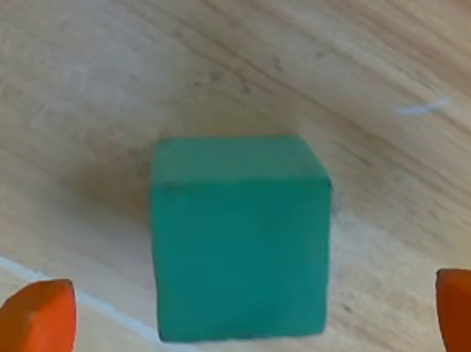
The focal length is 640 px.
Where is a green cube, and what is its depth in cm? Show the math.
Location: (239, 205)
Endpoints: (153, 240), (329, 237)
Span in pixels = √((329 - 153)² + (240 - 237)²) = 176 px
Actual span ≈ 3.9 cm
Distance = focal length · actual span / span in pixels = 640 · 3.9 / 176 = 14.2 cm
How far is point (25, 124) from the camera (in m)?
0.170
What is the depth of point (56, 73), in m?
0.165
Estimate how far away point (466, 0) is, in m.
0.163
